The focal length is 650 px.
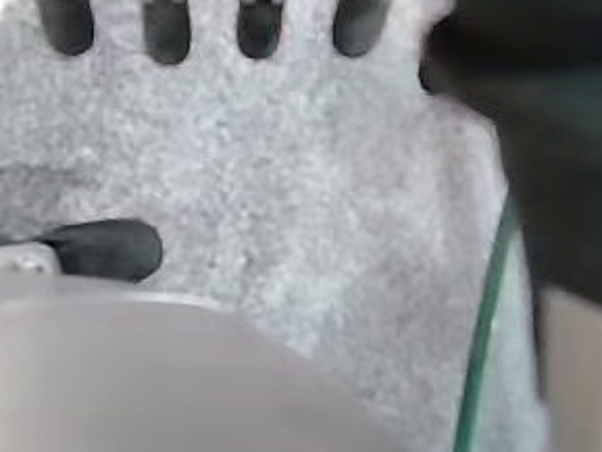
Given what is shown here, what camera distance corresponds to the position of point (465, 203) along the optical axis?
0.79m

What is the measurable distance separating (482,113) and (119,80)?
2.134ft

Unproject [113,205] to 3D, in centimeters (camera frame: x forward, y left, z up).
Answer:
(65.4, 19.2, 2.0)

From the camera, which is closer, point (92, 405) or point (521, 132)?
point (521, 132)

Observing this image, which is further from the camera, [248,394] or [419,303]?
[419,303]

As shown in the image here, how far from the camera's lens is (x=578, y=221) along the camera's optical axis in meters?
0.07

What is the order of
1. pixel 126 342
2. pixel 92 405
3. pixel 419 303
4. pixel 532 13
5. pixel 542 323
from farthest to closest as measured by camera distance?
pixel 419 303, pixel 126 342, pixel 92 405, pixel 542 323, pixel 532 13

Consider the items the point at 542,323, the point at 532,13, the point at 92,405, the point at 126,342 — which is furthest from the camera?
the point at 126,342

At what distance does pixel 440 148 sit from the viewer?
0.78 meters

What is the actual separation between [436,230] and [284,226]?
18.2 centimetres

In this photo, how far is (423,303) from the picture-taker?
30.14 inches

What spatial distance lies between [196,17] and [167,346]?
0.58 m

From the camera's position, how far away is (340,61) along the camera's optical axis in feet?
2.41

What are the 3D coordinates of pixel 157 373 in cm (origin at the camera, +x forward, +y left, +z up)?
(15.1, 3.3, -3.5)

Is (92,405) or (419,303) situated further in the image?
(419,303)

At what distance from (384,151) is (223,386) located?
0.62 m

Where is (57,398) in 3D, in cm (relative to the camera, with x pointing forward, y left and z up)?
(13.1, 5.0, -3.6)

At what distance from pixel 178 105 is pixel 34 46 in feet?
0.52

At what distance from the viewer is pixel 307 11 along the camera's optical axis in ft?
2.38

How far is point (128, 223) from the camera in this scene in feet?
2.12

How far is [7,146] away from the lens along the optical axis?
62.6 centimetres

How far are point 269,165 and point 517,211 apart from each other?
64.1 centimetres

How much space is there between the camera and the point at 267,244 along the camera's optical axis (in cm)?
70.3
